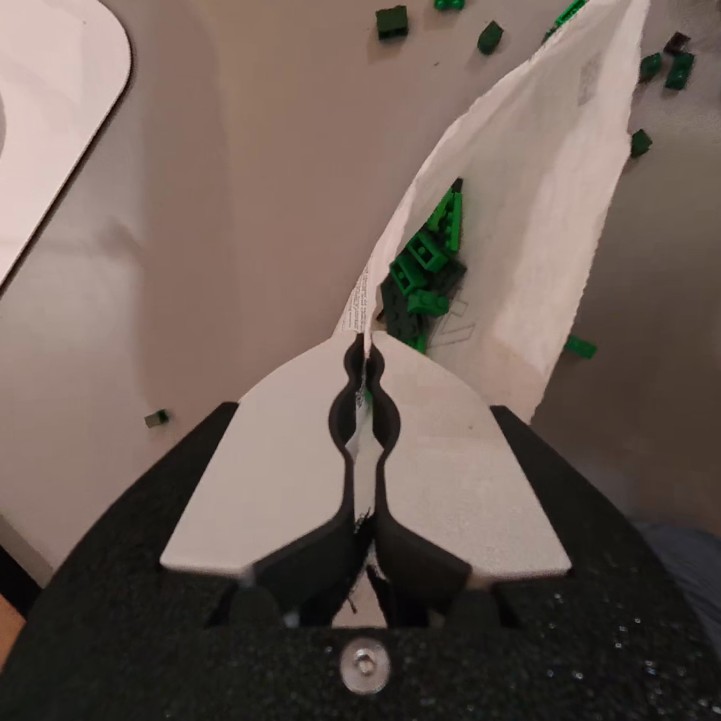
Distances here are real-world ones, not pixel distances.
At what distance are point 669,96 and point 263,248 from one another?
23.3 cm

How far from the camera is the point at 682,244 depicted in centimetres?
23.6

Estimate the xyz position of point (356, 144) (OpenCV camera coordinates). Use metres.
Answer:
(-0.002, -0.122, 0.245)

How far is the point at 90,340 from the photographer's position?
27.5cm

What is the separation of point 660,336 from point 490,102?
0.583ft

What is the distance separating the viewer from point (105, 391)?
0.916 ft

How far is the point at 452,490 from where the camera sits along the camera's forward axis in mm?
76

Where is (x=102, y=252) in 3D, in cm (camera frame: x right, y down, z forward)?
(-16.0, -6.7, 26.7)

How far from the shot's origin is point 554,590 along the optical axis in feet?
0.199

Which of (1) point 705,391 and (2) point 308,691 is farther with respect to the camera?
(1) point 705,391

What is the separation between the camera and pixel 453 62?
23.5 cm

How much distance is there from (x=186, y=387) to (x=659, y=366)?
284 millimetres

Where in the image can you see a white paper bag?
[530,209]

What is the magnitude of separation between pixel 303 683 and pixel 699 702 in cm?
4.6

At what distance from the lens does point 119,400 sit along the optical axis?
279 mm

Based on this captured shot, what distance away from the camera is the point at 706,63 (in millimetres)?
224
